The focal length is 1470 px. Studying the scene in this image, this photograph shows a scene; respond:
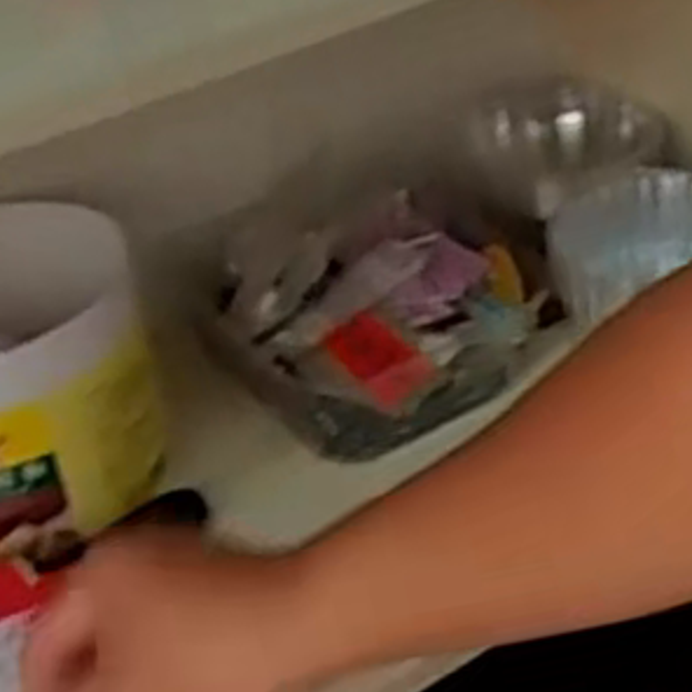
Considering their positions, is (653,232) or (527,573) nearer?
(527,573)

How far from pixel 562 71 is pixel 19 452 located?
0.407m

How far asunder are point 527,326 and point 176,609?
332 mm

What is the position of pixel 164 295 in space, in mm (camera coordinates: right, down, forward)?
(-96, -27, 794)

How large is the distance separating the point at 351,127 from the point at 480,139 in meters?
0.095

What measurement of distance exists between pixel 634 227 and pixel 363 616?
394 mm

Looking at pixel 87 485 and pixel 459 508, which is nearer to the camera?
pixel 459 508

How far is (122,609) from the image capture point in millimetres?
492

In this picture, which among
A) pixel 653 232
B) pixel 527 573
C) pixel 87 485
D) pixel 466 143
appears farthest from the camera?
pixel 466 143

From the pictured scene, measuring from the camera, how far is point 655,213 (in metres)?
0.787

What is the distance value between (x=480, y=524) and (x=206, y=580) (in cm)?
9.4

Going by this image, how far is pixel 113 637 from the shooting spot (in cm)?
49.2

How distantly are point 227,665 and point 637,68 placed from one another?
537 millimetres

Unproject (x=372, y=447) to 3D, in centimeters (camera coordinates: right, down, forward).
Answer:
(1.3, 4.9, 71.7)

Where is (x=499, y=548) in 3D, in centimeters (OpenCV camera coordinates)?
(4.6, 6.0, 44.6)

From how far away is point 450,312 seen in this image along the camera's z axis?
0.766m

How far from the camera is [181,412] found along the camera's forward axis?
2.379ft

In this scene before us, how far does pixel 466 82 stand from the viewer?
33.77 inches

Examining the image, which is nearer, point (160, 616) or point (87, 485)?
point (160, 616)

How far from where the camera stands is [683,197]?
78.3cm

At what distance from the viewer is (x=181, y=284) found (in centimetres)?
79.6

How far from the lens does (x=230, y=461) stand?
71.9 cm

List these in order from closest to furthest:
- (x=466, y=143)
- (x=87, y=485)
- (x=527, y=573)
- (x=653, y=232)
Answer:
(x=527, y=573)
(x=87, y=485)
(x=653, y=232)
(x=466, y=143)
